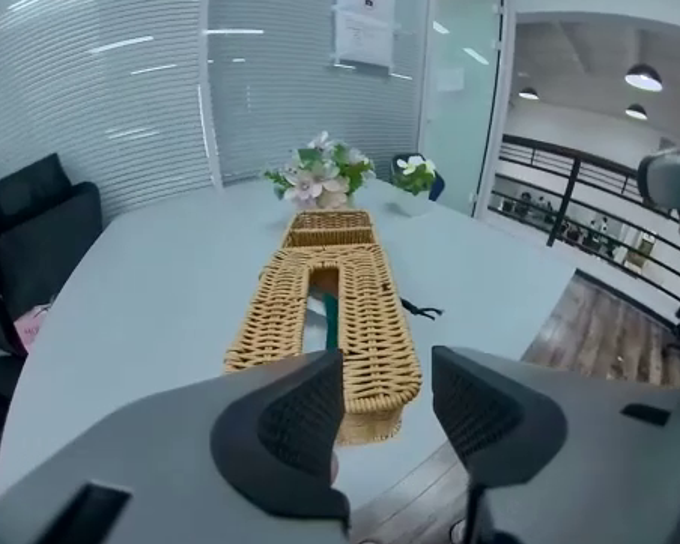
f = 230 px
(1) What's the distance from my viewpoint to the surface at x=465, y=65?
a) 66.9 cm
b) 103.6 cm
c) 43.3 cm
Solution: b
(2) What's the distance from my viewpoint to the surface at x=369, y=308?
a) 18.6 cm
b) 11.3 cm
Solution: a
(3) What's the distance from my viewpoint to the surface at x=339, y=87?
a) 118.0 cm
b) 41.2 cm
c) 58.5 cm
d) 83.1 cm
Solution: d
